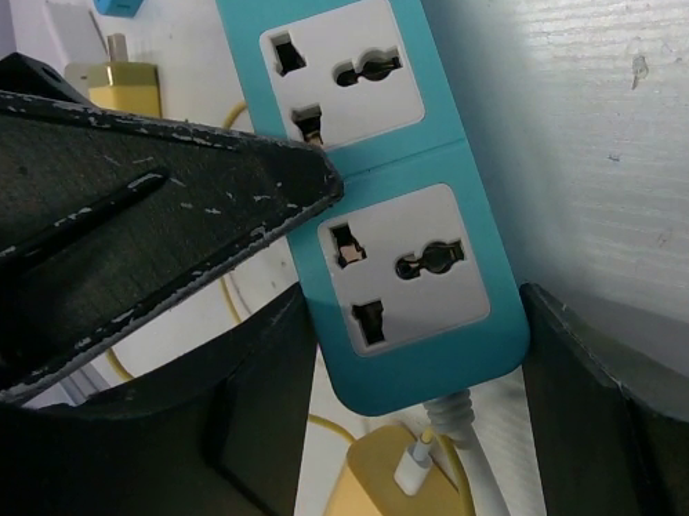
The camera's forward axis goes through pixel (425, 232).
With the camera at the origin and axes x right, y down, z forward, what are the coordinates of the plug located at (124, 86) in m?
[-0.163, -0.079, 0.292]
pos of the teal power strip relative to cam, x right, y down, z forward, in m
[-0.004, 0.010, 0.128]
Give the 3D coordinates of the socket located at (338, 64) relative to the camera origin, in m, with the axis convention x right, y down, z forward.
[-0.021, -0.041, 0.131]
